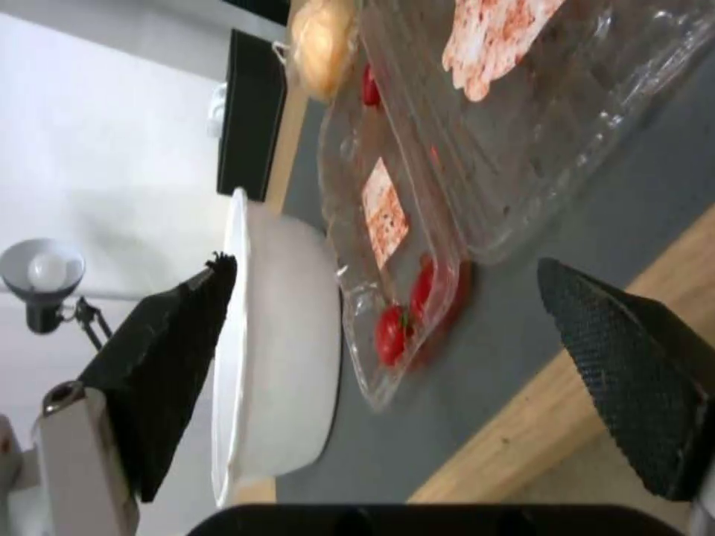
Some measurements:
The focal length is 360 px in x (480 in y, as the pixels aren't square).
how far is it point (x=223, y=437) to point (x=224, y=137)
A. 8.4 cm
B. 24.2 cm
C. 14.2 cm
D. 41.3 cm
D.
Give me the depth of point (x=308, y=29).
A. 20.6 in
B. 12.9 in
B.
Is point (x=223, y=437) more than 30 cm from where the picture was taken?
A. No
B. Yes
B.
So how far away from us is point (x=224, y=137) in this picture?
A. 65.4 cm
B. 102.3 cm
A.
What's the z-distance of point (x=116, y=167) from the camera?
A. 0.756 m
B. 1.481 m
A.
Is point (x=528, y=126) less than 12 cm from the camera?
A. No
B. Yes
A.
